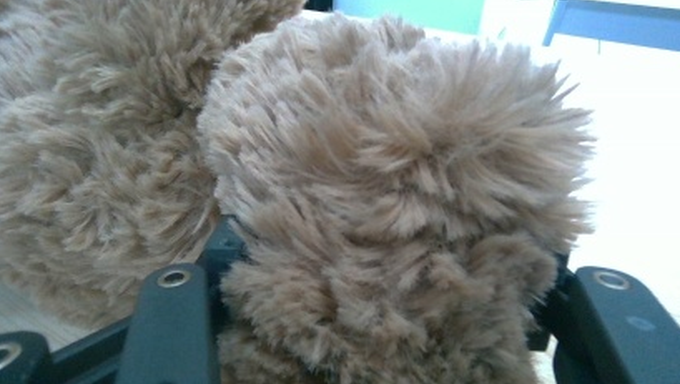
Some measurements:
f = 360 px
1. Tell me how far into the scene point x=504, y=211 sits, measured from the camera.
0.070 m
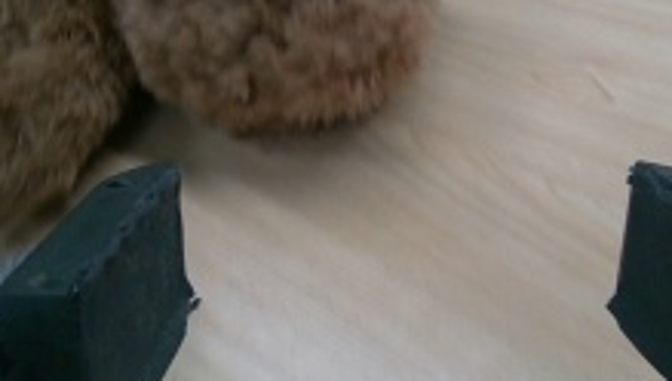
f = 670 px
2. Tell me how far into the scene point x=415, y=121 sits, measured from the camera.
0.250 m
